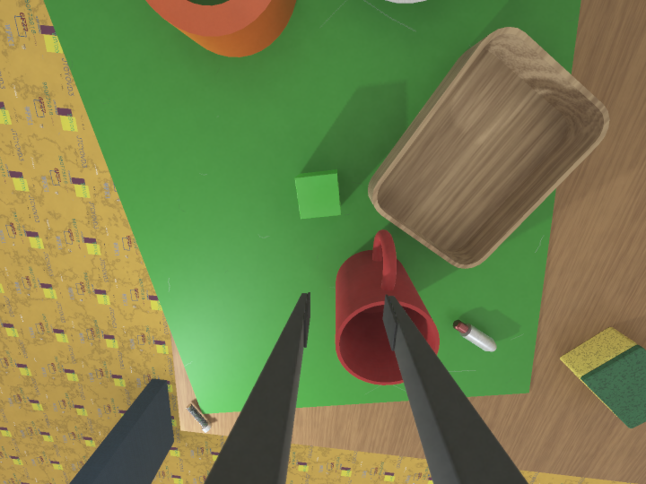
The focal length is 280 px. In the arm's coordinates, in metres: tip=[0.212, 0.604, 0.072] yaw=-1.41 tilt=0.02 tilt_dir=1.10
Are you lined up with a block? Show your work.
Block: at (318, 194)
Where the gripper would land: (341, 224)
Offset right in the picture ≈ -0.023 m
Offset up in the picture ≈ 0.036 m
Picture right, in the arm's axes = (cos(yaw), sin(yaw)) = (cos(-1.41), sin(-1.41)) = (0.160, -0.987)
Picture up, in the arm's axes = (-sin(yaw), cos(yaw)) = (0.987, 0.160)
Move = offset right · picture right + offset up · picture up = -0.023 · (0.160, -0.987) + 0.036 · (0.987, 0.160) = (0.032, 0.028) m
Goal = tip + move = (0.212, 0.604) + (0.032, 0.028) = (0.244, 0.632) m
Distance to move = √(0.032² + 0.028²) = 0.043 m
Lined up (within 0.02 m)? 0.043 ≥ 0.02, so no
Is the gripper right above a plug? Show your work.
Plug: at (475, 335)
Where the gripper would land: (341, 224)
Offset right in the picture ≈ 0.149 m
Offset up in the picture ≈ -0.116 m
Picture right, in the arm's axes = (cos(yaw), sin(yaw)) = (cos(-1.41), sin(-1.41)) = (0.160, -0.987)
Picture up, in the arm's axes = (-sin(yaw), cos(yaw)) = (0.987, 0.160)
Move = offset right · picture right + offset up · picture up = 0.149 · (0.160, -0.987) + (-0.116) · (0.987, 0.160) = (-0.091, -0.166) m
Goal = tip + move = (0.212, 0.604) + (-0.091, -0.166) = (0.121, 0.438) m
Distance to move = √((-0.091)² + (-0.166)²) = 0.189 m
Lined up (within 0.02 m)? 0.189 ≥ 0.02, so no
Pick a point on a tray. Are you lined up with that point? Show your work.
Tray: at (487, 148)
Where the gripper would land: (341, 224)
Offset right in the picture ≈ 0.128 m
Offset up in the picture ≈ 0.077 m
Picture right, in the arm's axes = (cos(yaw), sin(yaw)) = (cos(-1.41), sin(-1.41)) = (0.160, -0.987)
Picture up, in the arm's axes = (-sin(yaw), cos(yaw)) = (0.987, 0.160)
Move = offset right · picture right + offset up · picture up = 0.128 · (0.160, -0.987) + 0.077 · (0.987, 0.160) = (0.096, -0.114) m
Goal = tip + move = (0.212, 0.604) + (0.096, -0.114) = (0.308, 0.490) m
Distance to move = √(0.096² + (-0.114)²) = 0.149 m
Lined up (within 0.02 m)? 0.149 ≥ 0.02, so no
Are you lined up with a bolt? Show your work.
Bolt: at (199, 418)
Where the gripper would land: (341, 224)
Offset right in the picture ≈ -0.181 m
Offset up in the picture ≈ -0.278 m
Picture right, in the arm's axes = (cos(yaw), sin(yaw)) = (cos(-1.41), sin(-1.41)) = (0.160, -0.987)
Picture up, in the arm's axes = (-sin(yaw), cos(yaw)) = (0.987, 0.160)
Move = offset right · picture right + offset up · picture up = -0.181 · (0.160, -0.987) + (-0.278) · (0.987, 0.160) = (-0.303, 0.134) m
Goal = tip + move = (0.212, 0.604) + (-0.303, 0.134) = (-0.091, 0.738) m
Distance to move = √((-0.303)² + 0.134²) = 0.331 m
Lined up (within 0.02 m)? 0.331 ≥ 0.02, so no
